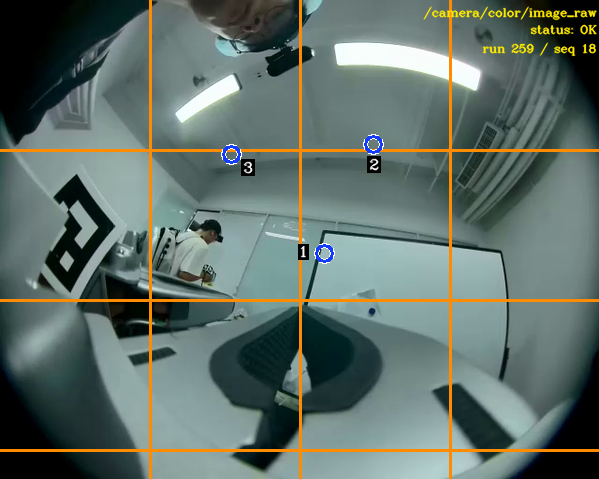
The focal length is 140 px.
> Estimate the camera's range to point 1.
0.76 m
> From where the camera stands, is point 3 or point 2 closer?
point 2
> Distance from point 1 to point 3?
2.78 m
